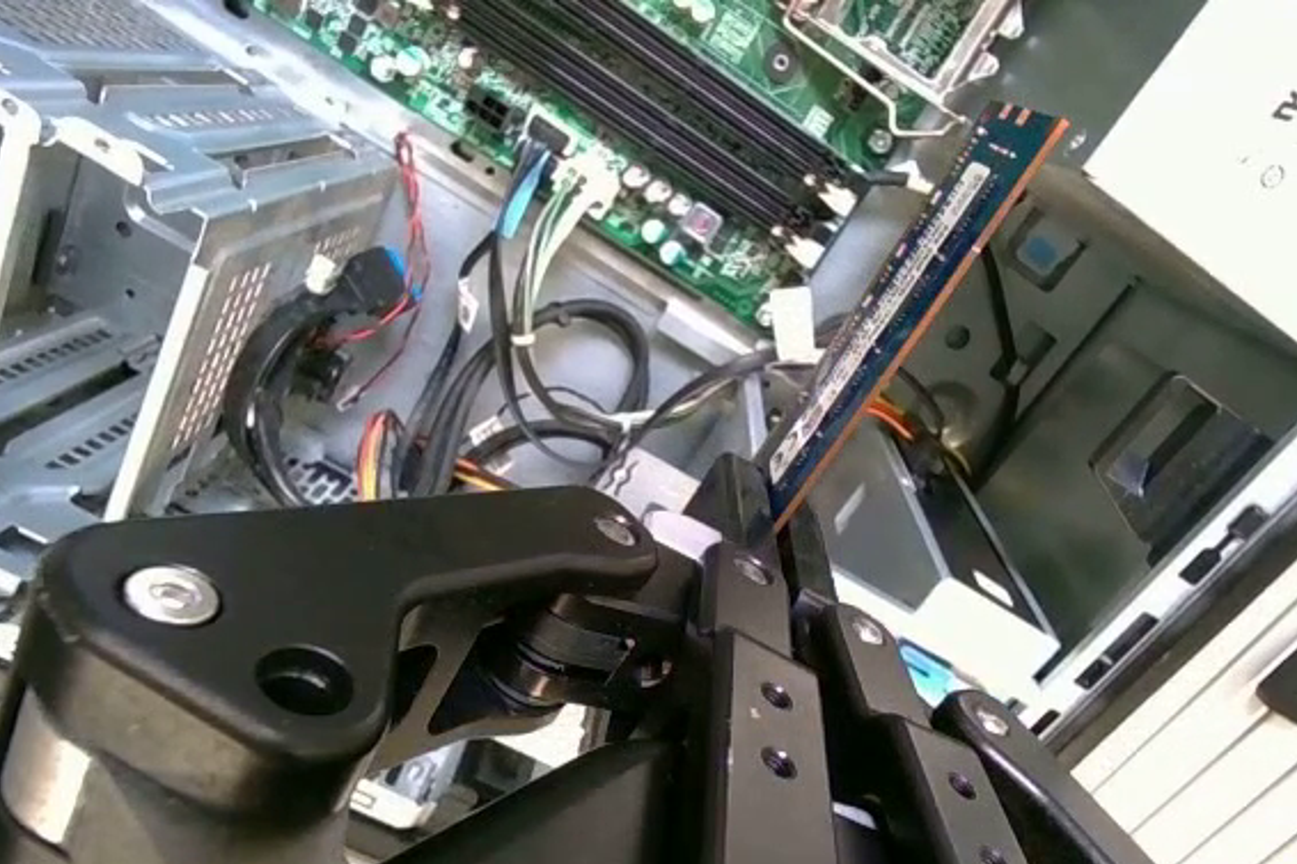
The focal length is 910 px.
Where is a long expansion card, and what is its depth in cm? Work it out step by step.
Position in the image: (1013, 138)
Edges: (770, 493), (1030, 113)
Size in the image = sqrt((1030 - 770)^2 + (493 - 113)^2) = 460 px
True size ≈ 6.7 cm
Depth = focal length * true size / size in the image = 910 * 6.7 / 460 = 13.3 cm
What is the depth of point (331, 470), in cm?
37.4
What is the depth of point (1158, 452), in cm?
22.4
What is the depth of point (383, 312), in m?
0.309
